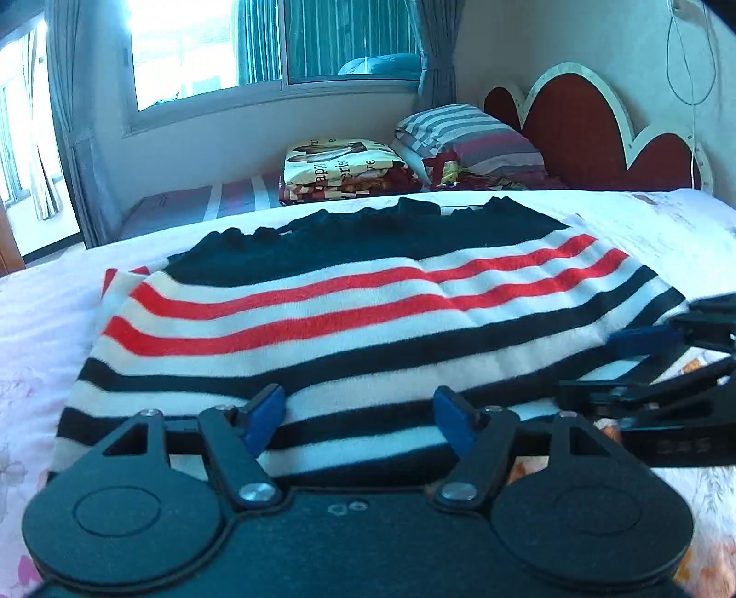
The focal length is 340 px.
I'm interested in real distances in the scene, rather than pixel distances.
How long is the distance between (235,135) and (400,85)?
35.82 inches

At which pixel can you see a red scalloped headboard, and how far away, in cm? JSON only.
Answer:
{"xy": [593, 134], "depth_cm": 102.9}

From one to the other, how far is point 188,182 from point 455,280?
5.473 feet

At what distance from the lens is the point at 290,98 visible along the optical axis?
1426 mm

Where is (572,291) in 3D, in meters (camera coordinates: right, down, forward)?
(0.157, -0.016, 0.217)

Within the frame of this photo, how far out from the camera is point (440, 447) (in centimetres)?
13.7

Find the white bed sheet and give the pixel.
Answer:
(42,303)

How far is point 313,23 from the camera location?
5.873ft

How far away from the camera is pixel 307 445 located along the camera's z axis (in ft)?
0.471

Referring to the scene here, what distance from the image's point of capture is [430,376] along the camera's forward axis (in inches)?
6.60

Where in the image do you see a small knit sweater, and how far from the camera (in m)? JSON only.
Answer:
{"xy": [359, 318], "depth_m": 0.200}

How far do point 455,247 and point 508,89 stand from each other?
1753 millimetres

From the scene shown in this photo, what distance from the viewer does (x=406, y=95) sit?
5.135 ft

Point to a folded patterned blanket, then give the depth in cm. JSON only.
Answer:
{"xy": [340, 168], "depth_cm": 109.7}

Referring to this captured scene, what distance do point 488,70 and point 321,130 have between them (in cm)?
104.8

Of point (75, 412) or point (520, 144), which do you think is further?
point (520, 144)

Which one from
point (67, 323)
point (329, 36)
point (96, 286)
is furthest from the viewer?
point (329, 36)

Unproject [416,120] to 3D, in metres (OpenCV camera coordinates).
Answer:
(0.279, -0.918, 1.434)

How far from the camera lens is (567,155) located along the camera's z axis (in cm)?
120.5

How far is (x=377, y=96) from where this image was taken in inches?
60.38

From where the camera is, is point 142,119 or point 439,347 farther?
point 142,119
